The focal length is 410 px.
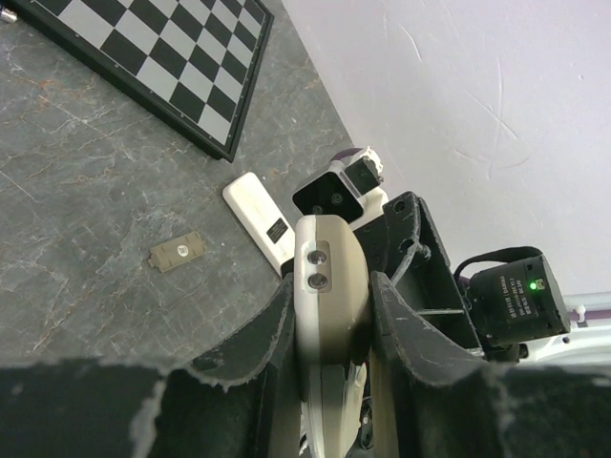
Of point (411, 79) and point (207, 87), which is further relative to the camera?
point (411, 79)

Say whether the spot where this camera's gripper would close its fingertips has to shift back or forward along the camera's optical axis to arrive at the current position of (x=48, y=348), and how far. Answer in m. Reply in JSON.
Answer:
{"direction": "forward", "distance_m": 0.148}

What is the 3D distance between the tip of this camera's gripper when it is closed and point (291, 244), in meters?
0.35

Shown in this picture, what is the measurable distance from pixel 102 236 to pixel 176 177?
0.334ft

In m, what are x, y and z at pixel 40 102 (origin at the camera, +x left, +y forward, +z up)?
(0.212, 0.351, 0.102)

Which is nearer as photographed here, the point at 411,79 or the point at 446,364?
the point at 446,364

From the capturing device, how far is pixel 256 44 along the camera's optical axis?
579 millimetres

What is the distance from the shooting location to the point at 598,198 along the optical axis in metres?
0.62

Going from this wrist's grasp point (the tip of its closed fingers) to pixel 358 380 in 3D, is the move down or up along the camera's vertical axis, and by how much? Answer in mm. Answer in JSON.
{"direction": "down", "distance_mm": 25}

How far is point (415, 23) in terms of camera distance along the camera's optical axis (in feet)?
2.18

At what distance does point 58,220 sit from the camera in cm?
33.0

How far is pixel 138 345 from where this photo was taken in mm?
343

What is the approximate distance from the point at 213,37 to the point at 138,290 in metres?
0.33

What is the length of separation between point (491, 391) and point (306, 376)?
0.08 metres

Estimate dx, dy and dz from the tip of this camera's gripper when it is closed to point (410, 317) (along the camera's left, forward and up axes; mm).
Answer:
(-14, -50, -2)

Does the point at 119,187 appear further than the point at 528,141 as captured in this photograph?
No

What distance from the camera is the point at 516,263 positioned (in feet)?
0.91

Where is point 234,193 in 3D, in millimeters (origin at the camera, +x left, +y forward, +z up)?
(76, 461, 39)

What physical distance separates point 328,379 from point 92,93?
1.242 feet

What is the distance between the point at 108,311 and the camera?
0.33 m

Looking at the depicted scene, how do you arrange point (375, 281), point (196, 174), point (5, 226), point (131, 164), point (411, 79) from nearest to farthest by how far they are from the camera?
point (375, 281)
point (5, 226)
point (131, 164)
point (196, 174)
point (411, 79)

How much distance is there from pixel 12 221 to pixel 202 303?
0.531ft

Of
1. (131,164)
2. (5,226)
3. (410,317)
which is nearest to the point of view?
(410,317)

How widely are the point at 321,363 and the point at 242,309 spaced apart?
335mm

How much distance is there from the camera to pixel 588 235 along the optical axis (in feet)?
2.11

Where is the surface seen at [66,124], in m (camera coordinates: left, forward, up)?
(0.198, 0.361, 0.087)

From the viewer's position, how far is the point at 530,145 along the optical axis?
2.107 ft
